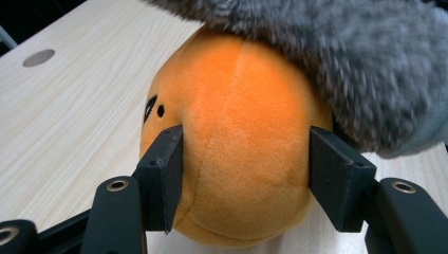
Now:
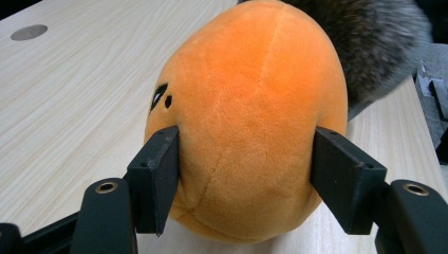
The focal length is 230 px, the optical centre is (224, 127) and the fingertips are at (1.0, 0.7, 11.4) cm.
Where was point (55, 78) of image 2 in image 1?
[63, 100]
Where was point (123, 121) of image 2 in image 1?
[125, 137]
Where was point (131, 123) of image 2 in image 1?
[133, 138]
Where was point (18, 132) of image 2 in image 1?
[31, 156]
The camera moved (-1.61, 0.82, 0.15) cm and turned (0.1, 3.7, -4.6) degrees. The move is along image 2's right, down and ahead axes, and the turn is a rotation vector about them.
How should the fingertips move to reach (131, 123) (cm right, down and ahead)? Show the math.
Match in image 1: (133, 138)
Lens distortion: small
Corrected for the turn = (133, 138) rotated by (-0.1, -3.7, 4.6) degrees = (115, 131)
Shift in x = 115 - 131 = -16 px
Pixels from centre = 115 - 224 = -109 px
Depth = (focal length · move right - pixels from centre · move ahead) / shift = (230 · (-1.61) - (-109) · 0.15) / (-16) = (-370.3 - (-16.35)) / (-16) = -353.95 / (-16) = 22.1 cm
Right of the camera = (x - centre x) · depth / focal length = (131 - 224) · 22.1 / 230 = -8.9 cm
Down from the camera = (y - centre y) · depth / focal length = (123 - 127) · 22.1 / 230 = -0.4 cm
Offset = (right, down, depth) - fingertips = (-8.9, -0.4, 22.1) - (1.0, 0.7, 11.4) = (-9.9, -1.1, 10.7) cm
Would the fingertips close on that exact spot? no
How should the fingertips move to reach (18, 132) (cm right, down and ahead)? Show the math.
Match in image 1: (31, 156)
Lens distortion: small
Corrected for the turn = (31, 156) rotated by (-0.1, -3.7, 4.6) degrees = (2, 141)
Shift in x = 2 - 18 = -16 px
Pixels from centre = 2 - 224 = -222 px
Depth = (focal length · move right - pixels from centre · move ahead) / shift = (230 · (-1.61) - (-222) · 0.15) / (-16) = (-370.3 - (-33.3)) / (-16) = -337 / (-16) = 21.1 cm
Right of the camera ≈ -19.1 cm
Down from the camera ≈ 0.5 cm
Offset = (right, down, depth) - fingertips = (-19.1, 0.5, 21.1) - (1.0, 0.7, 11.4) = (-20.1, -0.2, 9.7) cm
Would the fingertips close on that exact spot? no
